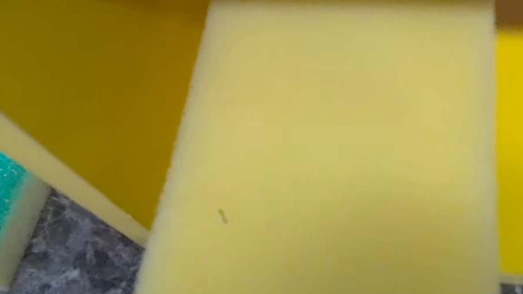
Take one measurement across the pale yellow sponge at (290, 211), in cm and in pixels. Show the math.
True size ≈ 6.8 cm
Opposite edges: (161, 196), (496, 237)
Size in the image = sqrt((496 - 161)^2 + (237 - 196)^2) = 337 px
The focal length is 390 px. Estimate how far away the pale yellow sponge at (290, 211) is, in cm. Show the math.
Distance from the camera = focal length * true size / size in the image = 390 * 6.8 / 337 = 7.9 cm
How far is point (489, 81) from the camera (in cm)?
8.9
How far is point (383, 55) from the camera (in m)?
0.090
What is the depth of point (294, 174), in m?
0.080
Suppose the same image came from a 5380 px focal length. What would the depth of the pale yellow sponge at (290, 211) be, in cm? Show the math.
Distance from the camera = focal length * true size / size in the image = 5380 * 6.8 / 337 = 108.6 cm
